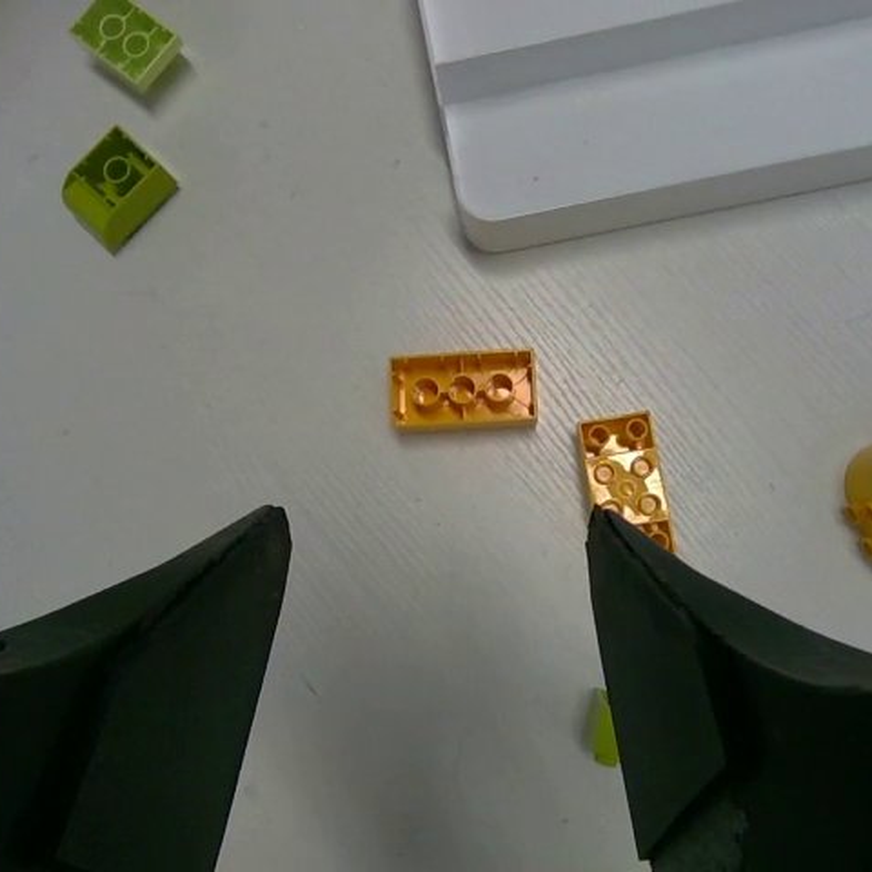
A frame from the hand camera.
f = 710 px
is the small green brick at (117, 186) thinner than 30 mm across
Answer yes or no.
No
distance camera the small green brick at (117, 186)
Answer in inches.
13.2 in
